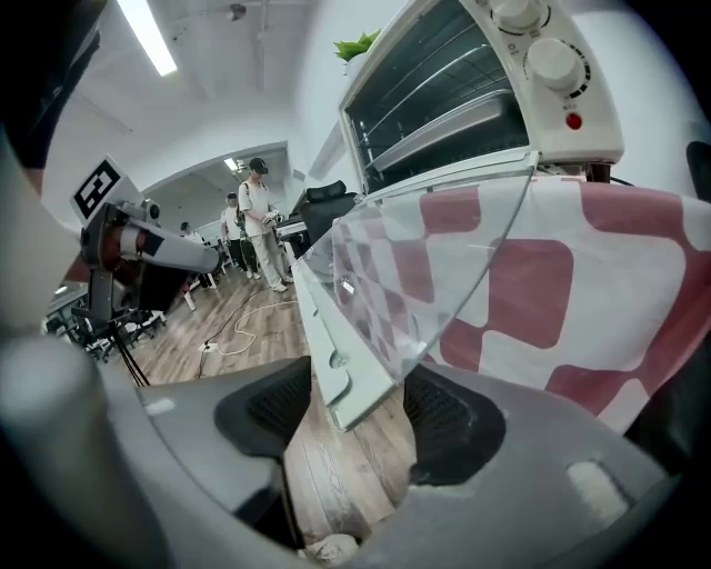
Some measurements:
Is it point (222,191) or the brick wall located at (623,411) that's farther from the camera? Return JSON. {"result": null}
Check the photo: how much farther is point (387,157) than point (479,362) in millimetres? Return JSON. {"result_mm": 117}
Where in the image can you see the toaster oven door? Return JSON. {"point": [413, 268]}
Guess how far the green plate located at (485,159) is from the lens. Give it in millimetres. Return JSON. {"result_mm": null}
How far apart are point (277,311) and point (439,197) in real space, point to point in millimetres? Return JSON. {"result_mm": 1682}
